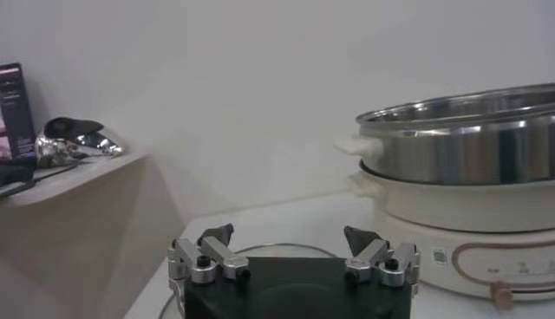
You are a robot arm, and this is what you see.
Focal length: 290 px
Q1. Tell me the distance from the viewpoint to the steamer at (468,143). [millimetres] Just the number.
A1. 286

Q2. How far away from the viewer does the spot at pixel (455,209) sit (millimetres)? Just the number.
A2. 314

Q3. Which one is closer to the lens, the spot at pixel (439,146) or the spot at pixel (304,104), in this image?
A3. spot at pixel (439,146)

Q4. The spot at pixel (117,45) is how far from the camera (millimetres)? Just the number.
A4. 690

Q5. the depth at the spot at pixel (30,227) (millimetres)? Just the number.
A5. 786

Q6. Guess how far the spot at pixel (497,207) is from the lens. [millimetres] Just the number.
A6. 293

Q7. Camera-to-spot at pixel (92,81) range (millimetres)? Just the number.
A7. 707

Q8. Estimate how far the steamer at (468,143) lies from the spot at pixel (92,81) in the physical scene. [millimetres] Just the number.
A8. 803

